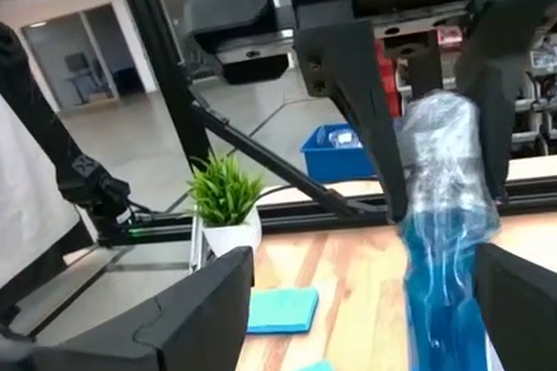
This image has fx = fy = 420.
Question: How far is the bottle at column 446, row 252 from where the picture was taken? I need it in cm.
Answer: 14.3 centimeters.

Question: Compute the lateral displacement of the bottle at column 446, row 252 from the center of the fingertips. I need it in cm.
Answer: Right: 3.3 centimeters.

